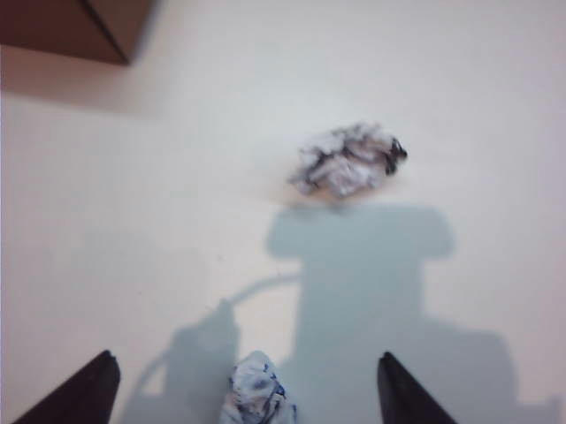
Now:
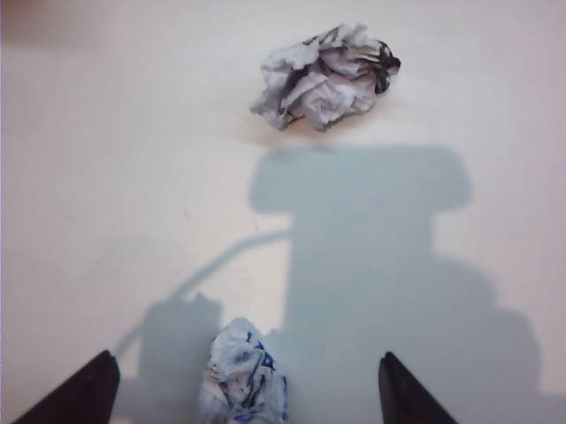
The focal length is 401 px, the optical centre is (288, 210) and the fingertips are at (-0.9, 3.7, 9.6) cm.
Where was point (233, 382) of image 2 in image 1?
[250, 407]
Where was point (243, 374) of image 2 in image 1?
[261, 399]
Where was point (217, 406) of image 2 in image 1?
out of view
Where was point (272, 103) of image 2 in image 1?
[303, 176]
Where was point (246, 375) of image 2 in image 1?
[263, 401]
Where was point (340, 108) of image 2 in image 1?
[357, 184]
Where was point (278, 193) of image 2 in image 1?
[296, 244]
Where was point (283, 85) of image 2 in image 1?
[313, 163]
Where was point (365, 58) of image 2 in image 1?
[380, 150]
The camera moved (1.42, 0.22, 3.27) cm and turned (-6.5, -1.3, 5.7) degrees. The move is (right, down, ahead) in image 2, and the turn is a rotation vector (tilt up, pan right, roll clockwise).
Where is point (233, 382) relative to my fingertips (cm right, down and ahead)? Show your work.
In image 1: (250, 407)
Lens distortion: small
Without the rotation = (250, 407) rotated by (6.5, 1.3, -5.7) degrees = (277, 355)
Disparity in x = 277 − 233 = 44 px
Pixels from centre = 277 − 288 = -11 px
Depth = (focal length × move right − pixels from centre × move ahead) / disparity = (401 × 1.42 − (-11) × 3.27) / 44 = (569.42 − (-35.97)) / 44 = 605.39 / 44 = 13.8 cm
Right of the camera = (x − centre x) × depth / focal length = (233 − 288) × 13.8 / 401 = -1.9 cm
Down from the camera = (y − centre y) × depth / focal length = (382 − 210) × 13.8 / 401 = 5.9 cm
From the fingertips = (right, down, depth) − fingertips = (-1.9, 5.9, 13.8) − (-0.9, 3.7, 9.6) = (-1.0, 2.2, 4.2) cm
Between the fingers? no
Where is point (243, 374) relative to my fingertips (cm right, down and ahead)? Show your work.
In image 1: (261, 399)
Lens distortion: small
Without the rotation = (261, 399) rotated by (6.5, 1.3, -5.7) degrees = (287, 347)
Disparity in x = 287 − 243 = 44 px
Pixels from centre = 287 − 288 = -1 px
Depth = (focal length × move right − pixels from centre × move ahead) / disparity = (401 × 1.42 − (-1) × 3.27) / 44 = (569.42 − (-3.27)) / 44 = 572.69 / 44 = 13.0 cm
Right of the camera = (x − centre x) × depth / focal length = (243 − 288) × 13.0 / 401 = -1.5 cm
Down from the camera = (y − centre y) × depth / focal length = (374 − 210) × 13.0 / 401 = 5.3 cm
From the fingertips = (right, down, depth) − fingertips = (-1.5, 5.3, 13.0) − (-0.9, 3.7, 9.6) = (-0.6, 1.6, 3.4) cm
Between the fingers? no
